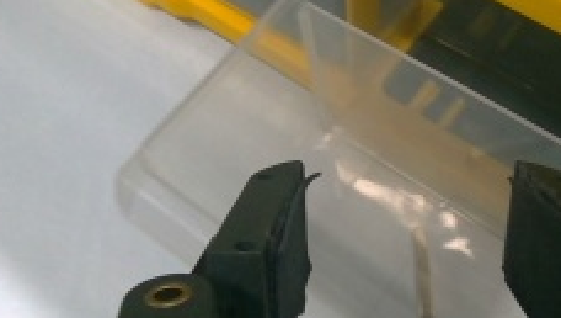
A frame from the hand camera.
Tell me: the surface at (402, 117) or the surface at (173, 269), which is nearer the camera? the surface at (402, 117)
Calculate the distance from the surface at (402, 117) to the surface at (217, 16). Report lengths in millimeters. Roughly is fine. approx. 125 mm
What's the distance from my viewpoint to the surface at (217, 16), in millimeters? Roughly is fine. approx. 271 mm
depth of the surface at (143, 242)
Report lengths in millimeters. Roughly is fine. approx. 244 mm
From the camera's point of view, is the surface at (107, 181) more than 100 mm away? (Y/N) Y
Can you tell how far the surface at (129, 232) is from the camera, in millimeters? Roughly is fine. approx. 247 mm
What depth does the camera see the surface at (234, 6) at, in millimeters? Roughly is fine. approx. 265 mm
